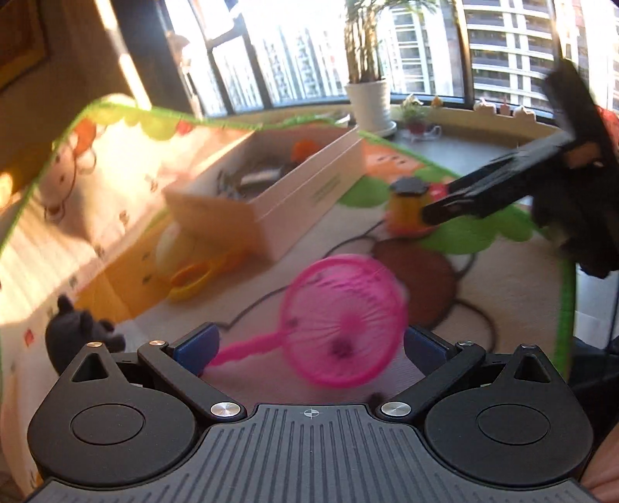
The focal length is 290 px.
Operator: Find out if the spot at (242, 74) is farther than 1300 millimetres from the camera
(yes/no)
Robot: Yes.
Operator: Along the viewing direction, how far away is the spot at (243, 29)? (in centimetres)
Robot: 214.6 centimetres or so.
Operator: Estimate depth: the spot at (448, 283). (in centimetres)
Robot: Maybe 20.9 centimetres.
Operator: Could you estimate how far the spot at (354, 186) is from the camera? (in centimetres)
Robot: Depth: 35.6 centimetres.
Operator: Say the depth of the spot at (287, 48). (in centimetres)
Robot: I'd estimate 217.6 centimetres.
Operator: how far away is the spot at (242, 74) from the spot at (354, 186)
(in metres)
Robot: Roughly 3.090 metres in a straight line.
